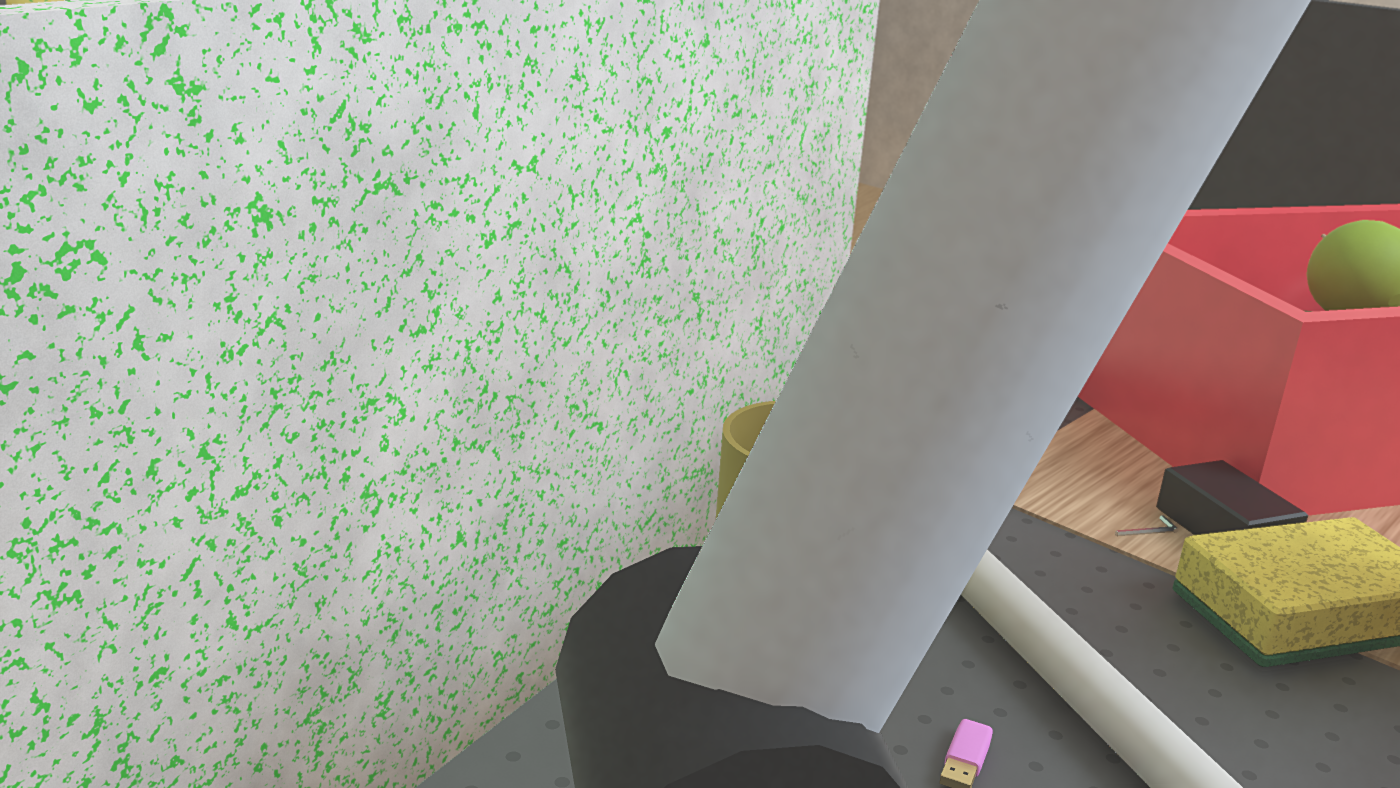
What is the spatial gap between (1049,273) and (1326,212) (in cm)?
76.5

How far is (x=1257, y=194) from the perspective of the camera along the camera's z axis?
3.802 feet

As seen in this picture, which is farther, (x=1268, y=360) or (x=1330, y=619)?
(x=1268, y=360)

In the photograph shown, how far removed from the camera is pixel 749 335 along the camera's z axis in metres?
1.03

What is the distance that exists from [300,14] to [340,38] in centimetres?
2.6

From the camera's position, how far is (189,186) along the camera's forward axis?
548 mm

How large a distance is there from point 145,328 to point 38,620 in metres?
0.13

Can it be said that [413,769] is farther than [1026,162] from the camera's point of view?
Yes

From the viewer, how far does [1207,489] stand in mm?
689

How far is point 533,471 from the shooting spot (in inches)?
32.45

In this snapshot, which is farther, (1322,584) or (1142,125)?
(1322,584)

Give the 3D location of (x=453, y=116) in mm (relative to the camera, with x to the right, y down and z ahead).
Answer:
(-130, -146, 673)

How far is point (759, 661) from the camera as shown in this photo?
249 millimetres

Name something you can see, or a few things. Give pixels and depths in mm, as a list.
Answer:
- block (1221,500): 679 mm
- sponge (1296,589): 592 mm

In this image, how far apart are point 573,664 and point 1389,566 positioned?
1.595 ft

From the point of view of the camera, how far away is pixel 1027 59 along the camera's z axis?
21.6cm

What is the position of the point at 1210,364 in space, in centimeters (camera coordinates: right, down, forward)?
(29.4, -1.7, 73.6)

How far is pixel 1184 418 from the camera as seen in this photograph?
76.1 cm
